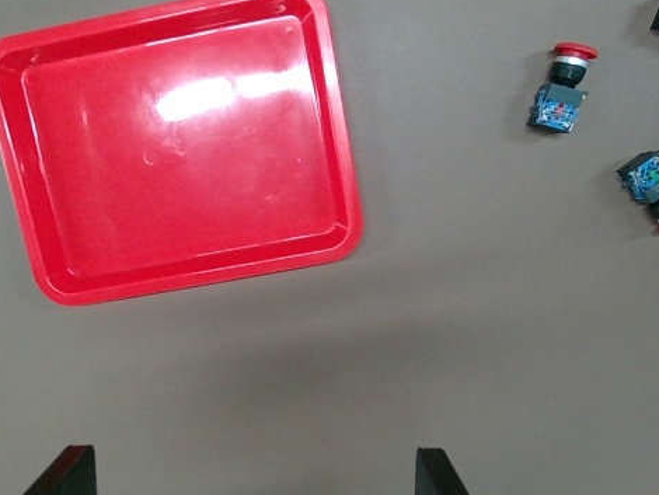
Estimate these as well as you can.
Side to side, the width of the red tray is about 33.2 centimeters.
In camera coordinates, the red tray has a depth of 54.1 centimeters.
